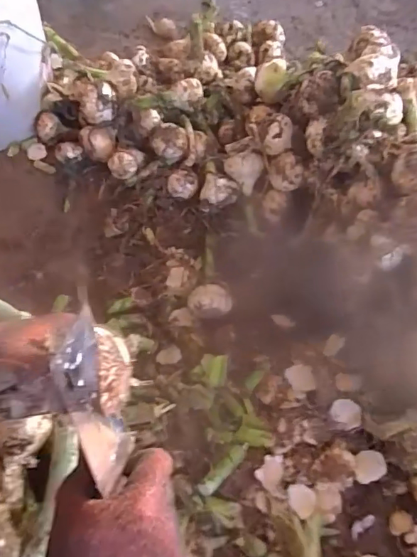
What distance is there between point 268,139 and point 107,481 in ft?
1.564

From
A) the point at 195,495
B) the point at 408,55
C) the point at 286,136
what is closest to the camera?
the point at 195,495

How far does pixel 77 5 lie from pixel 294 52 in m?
0.490

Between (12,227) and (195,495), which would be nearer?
(195,495)

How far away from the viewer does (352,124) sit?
0.512m

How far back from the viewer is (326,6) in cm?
102.4

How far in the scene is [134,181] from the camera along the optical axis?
72.7cm

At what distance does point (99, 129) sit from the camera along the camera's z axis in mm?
723

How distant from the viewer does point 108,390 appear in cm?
31.3

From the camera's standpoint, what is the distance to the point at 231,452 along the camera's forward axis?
1.720ft

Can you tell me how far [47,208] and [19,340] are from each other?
0.442 m

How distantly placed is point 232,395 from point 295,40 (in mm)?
726

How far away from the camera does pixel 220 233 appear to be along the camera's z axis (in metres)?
0.697

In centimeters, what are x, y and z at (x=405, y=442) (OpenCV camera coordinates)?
(20.0, 16.3, 49.1)

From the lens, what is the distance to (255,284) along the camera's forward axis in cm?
65.6

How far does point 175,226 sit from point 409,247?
0.342 metres

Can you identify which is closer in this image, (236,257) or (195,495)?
(195,495)

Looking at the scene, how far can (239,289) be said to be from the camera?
2.170 ft

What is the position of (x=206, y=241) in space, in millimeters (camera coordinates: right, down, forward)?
(-2, -58, 693)

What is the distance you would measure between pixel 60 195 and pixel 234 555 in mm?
527

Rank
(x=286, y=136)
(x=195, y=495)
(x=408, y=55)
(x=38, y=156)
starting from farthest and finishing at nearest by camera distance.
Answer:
(x=408, y=55) > (x=38, y=156) > (x=286, y=136) > (x=195, y=495)

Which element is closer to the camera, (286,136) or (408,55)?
(286,136)

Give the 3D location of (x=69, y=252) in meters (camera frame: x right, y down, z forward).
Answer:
(-0.196, -0.041, 0.674)
